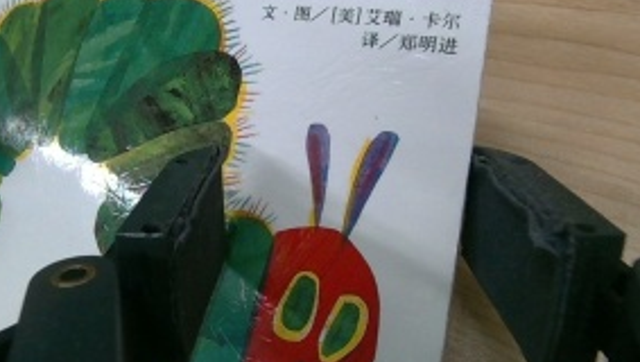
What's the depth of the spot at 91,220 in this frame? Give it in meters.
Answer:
0.100
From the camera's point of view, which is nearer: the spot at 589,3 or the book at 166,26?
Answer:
book at 166,26
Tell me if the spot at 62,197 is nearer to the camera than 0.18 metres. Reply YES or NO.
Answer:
YES.
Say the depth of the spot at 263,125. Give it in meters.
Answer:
0.092
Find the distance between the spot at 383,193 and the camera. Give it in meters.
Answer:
0.086
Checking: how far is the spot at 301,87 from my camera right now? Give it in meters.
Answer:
0.091
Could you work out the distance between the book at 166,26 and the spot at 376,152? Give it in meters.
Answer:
0.053
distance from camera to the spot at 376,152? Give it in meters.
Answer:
0.086
